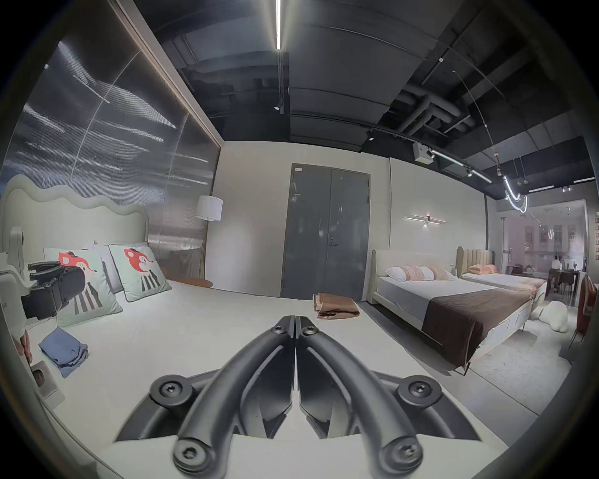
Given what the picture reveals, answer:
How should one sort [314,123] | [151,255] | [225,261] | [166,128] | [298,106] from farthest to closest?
1. [225,261]
2. [314,123]
3. [298,106]
4. [166,128]
5. [151,255]

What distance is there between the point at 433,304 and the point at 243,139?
3.854m

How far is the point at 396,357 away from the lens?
0.564 metres

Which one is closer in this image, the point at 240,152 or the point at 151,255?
the point at 151,255

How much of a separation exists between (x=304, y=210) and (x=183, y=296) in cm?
231.9

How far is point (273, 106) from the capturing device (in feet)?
9.657

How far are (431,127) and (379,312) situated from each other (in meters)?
4.005

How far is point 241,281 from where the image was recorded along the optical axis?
2.861 meters

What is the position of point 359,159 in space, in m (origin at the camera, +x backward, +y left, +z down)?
(-3.017, -1.135, -1.532)

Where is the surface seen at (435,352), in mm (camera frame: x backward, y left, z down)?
(-1145, -1300, 1072)

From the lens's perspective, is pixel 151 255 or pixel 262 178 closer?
pixel 151 255

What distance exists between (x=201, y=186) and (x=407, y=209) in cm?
374.2

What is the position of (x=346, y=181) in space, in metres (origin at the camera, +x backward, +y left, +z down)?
(-3.002, -0.841, -1.060)

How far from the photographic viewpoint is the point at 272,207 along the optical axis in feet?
9.609

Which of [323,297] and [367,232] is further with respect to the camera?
[367,232]

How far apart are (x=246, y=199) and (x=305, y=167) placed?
1.181 m

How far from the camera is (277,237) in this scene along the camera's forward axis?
9.586 feet

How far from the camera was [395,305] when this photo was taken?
206.9 cm

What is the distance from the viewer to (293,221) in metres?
2.951

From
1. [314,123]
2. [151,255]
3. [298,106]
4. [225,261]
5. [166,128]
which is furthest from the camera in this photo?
[225,261]

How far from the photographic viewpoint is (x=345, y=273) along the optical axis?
2992 mm

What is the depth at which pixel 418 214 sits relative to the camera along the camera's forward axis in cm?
303.9

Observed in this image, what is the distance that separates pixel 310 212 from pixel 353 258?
1083mm
